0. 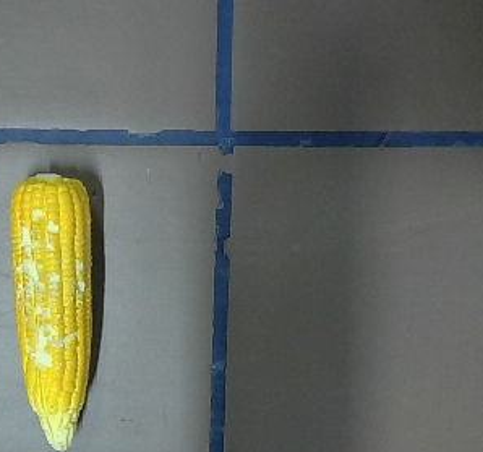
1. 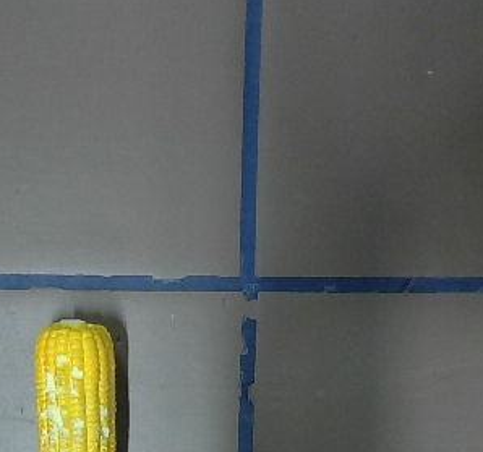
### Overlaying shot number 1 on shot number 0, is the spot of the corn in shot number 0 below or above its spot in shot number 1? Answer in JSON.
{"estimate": "above"}

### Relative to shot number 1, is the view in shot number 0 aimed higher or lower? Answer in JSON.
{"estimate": "lower"}

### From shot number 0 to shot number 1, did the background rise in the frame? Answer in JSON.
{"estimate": "no"}

